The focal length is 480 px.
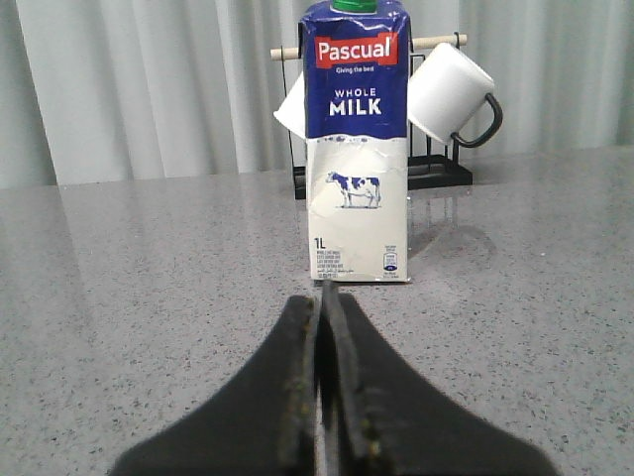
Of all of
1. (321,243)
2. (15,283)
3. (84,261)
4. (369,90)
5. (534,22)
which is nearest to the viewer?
(369,90)

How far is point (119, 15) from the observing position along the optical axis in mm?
730

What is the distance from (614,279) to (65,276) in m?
0.447

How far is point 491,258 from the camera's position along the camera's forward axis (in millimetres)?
403

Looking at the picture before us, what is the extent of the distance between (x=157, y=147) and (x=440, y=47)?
1.540 ft

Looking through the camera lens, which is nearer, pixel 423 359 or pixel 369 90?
pixel 423 359

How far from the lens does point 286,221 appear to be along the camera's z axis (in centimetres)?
53.5

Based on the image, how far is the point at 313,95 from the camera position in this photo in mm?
334

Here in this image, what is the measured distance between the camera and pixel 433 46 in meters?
0.615

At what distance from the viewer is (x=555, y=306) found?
1.060 feet

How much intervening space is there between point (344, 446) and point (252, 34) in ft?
2.430

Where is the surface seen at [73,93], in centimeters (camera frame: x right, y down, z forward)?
(-37.7, -18.9, 75.7)

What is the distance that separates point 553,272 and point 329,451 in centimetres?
33.0

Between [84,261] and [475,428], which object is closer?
[475,428]

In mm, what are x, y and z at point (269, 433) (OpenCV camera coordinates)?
(-6, 28, 62)

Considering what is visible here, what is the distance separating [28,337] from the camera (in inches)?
13.37

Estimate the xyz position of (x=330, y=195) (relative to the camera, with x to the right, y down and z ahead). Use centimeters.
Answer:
(0.9, -1.5, 35.2)

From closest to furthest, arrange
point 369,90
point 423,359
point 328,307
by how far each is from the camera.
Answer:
point 328,307 < point 423,359 < point 369,90

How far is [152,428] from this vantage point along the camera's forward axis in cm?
24.5

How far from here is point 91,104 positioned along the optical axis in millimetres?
763

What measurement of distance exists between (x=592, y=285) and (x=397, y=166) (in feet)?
0.534

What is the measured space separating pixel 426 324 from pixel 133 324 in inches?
7.98

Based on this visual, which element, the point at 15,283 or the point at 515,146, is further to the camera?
the point at 515,146
